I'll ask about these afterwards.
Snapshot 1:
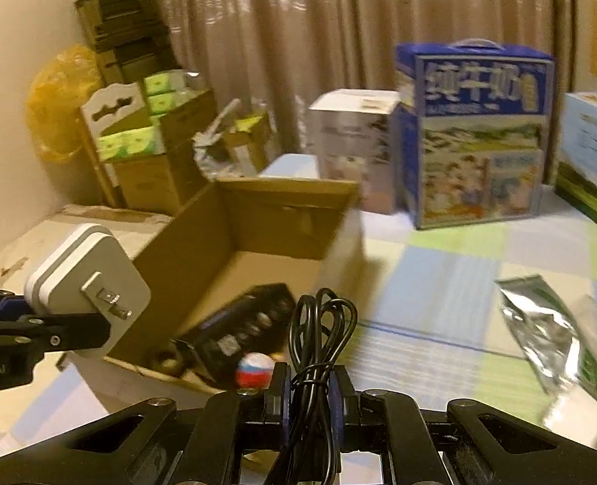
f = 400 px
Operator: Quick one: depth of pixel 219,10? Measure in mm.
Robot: Roughly 1679 mm.
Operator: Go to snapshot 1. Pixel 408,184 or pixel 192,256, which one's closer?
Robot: Pixel 192,256.
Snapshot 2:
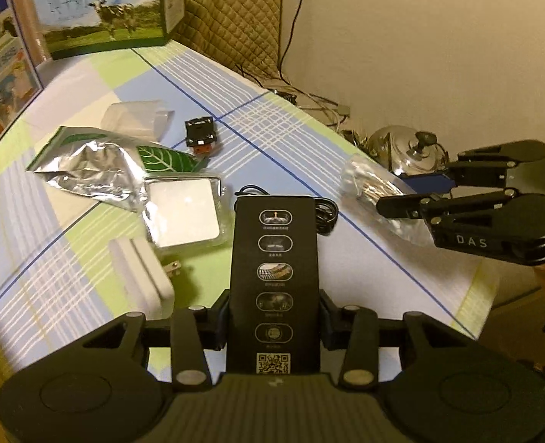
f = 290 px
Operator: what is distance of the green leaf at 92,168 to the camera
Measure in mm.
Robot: Roughly 241 mm.
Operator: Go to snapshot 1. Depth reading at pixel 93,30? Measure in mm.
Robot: Roughly 1521 mm.
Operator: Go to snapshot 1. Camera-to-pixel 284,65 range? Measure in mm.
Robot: Roughly 1719 mm.
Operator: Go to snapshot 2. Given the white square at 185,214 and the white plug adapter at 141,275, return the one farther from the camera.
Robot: The white square.
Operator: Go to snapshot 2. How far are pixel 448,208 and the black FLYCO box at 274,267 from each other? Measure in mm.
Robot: Roughly 115 mm.
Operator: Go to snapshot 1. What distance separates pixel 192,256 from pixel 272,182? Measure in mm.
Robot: Roughly 145 mm.
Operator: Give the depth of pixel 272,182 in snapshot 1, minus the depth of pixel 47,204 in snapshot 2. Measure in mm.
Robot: 294 mm.
